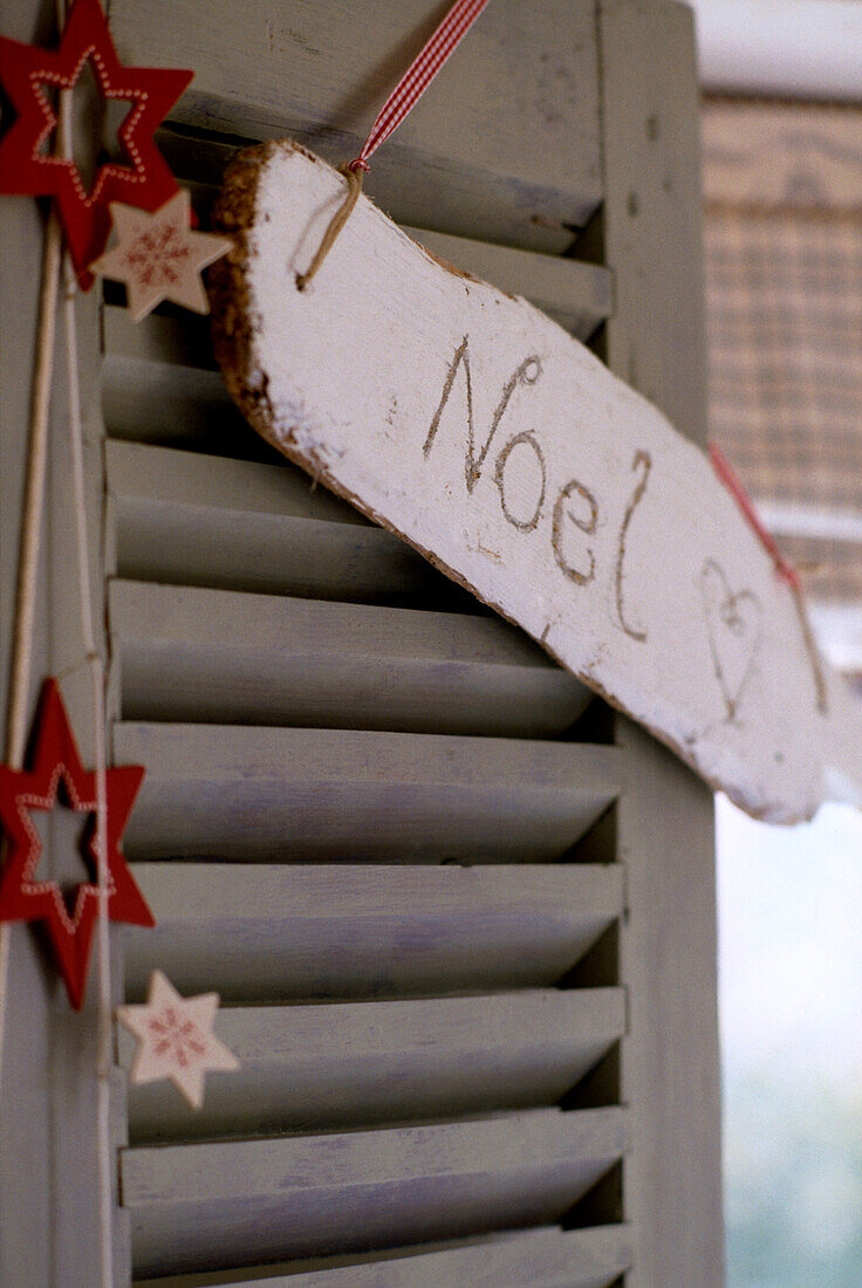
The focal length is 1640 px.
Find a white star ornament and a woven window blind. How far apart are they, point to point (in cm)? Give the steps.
White star ornament: pixel (176, 1039), depth ≈ 46.5 cm
Woven window blind: pixel (788, 323), depth ≈ 91.8 cm
Difference in the image plane ≈ 40.0 cm
Depth difference = 91.8 − 46.5 = 45.3 cm
Distance = √(difference in the image plane² + depth difference²) = √(40.0² + 45.3²) = 60.4 cm
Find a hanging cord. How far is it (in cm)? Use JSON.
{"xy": [94, 694], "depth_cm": 48.0}
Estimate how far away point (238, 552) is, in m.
0.519
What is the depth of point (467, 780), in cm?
54.7
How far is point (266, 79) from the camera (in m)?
0.525
